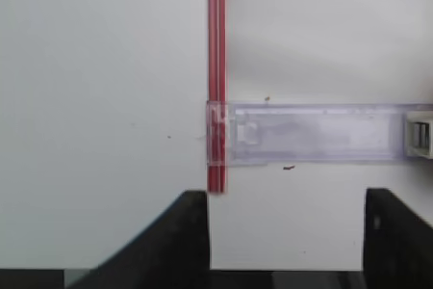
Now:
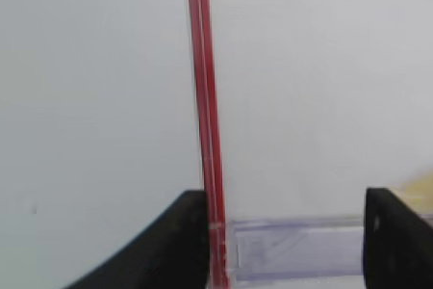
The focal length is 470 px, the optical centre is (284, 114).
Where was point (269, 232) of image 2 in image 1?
out of view
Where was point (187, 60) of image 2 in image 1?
out of view
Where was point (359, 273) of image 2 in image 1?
out of view
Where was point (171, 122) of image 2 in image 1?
out of view
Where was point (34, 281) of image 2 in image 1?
out of view
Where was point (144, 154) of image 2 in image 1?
out of view
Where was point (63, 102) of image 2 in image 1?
out of view
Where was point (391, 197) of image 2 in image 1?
on the gripper
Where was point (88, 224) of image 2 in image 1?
out of view
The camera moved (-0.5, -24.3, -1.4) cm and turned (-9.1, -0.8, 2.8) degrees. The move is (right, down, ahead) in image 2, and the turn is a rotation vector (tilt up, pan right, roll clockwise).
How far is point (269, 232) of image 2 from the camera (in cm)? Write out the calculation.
Match in image 1: out of view, so can't triangulate
Depth ≈ 26.9 cm
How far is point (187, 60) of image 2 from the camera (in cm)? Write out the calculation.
Match in image 1: out of view, so can't triangulate
Depth ≈ 24.8 cm
